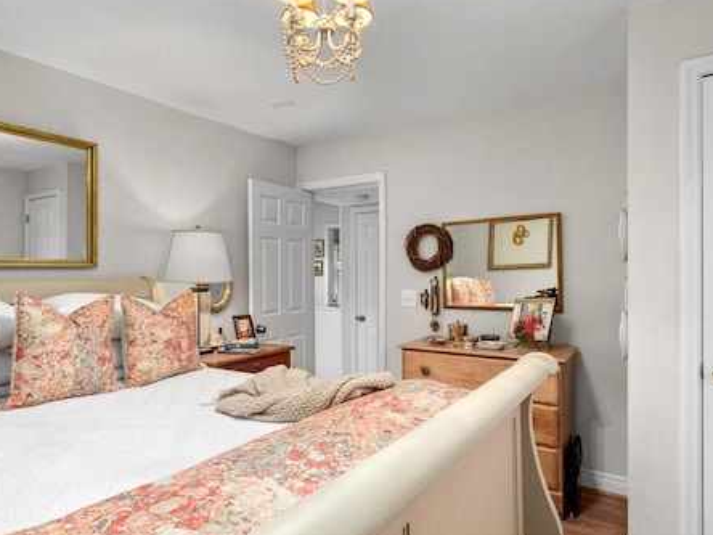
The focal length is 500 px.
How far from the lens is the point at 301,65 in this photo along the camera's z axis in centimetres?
161

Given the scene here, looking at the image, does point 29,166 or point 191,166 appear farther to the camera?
point 191,166

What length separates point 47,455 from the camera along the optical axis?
4.30ft

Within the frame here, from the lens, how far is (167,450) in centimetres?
136

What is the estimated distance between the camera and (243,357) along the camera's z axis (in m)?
2.97

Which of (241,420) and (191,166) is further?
(191,166)

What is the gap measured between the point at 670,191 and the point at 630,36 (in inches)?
26.2

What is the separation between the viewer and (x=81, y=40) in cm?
225

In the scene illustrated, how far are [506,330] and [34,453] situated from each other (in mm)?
2799

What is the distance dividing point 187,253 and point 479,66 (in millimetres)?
1960

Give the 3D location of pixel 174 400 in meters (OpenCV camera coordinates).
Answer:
(-0.71, 0.51, 1.88)

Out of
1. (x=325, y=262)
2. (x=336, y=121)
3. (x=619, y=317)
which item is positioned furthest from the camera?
(x=325, y=262)

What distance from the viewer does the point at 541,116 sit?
3285mm

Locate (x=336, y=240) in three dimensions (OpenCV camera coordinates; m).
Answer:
(-0.23, -0.30, 5.48)

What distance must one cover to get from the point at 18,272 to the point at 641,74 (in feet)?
9.67

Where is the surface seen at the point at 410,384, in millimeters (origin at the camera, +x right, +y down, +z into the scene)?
(169, 379, 1622)

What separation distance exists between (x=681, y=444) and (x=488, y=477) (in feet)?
3.67

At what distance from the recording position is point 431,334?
367cm

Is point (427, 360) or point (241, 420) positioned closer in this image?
point (241, 420)

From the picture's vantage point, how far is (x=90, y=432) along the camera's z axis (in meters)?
1.50

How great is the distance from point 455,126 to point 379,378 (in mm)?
2465

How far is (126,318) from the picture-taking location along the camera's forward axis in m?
2.20

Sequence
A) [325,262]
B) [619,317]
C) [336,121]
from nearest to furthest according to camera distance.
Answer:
[619,317], [336,121], [325,262]
